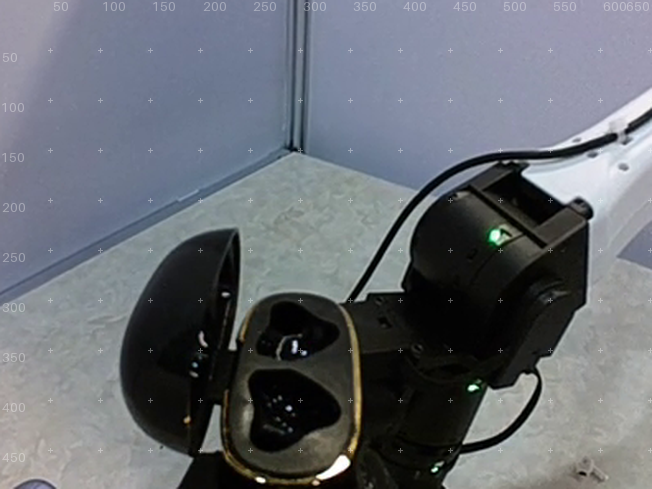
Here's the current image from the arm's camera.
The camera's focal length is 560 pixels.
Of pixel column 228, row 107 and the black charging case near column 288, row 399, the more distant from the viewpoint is pixel column 228, row 107.
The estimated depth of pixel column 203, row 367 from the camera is 0.089 meters.
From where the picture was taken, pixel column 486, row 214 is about 0.258 meters away.
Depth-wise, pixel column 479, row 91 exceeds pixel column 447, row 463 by 0.542 meters.
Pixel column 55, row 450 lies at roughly 0.431 meters from the camera.
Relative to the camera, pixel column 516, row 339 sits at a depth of 0.235 meters.
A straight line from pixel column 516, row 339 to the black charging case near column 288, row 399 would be 0.169 meters long.
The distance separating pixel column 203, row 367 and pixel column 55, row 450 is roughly 0.436 meters.
